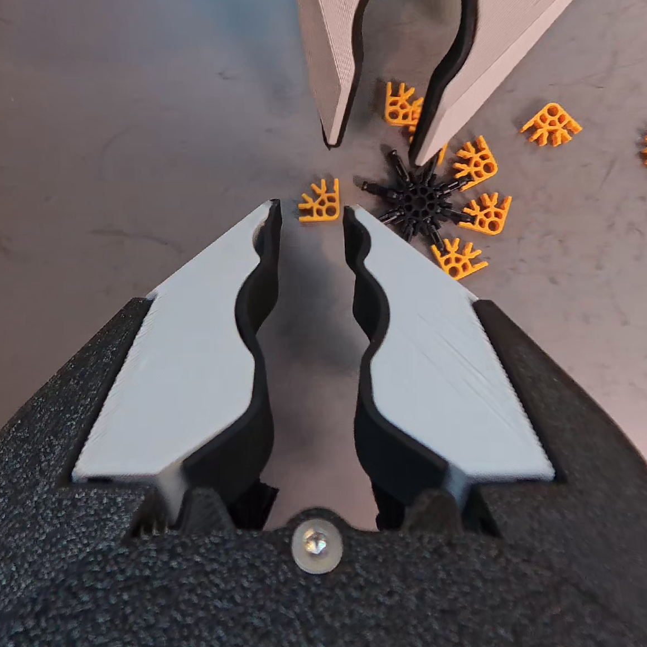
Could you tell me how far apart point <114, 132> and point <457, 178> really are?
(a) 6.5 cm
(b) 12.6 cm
(b) 12.6 cm

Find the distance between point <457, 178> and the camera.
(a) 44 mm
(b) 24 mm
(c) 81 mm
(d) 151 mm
(d) 151 mm

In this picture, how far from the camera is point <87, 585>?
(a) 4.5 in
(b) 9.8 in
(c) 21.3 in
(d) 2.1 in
(d) 2.1 in

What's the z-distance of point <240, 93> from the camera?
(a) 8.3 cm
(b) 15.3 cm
(b) 15.3 cm

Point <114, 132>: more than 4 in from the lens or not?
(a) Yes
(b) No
(a) Yes

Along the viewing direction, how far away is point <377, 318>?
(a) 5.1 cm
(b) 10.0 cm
(b) 10.0 cm

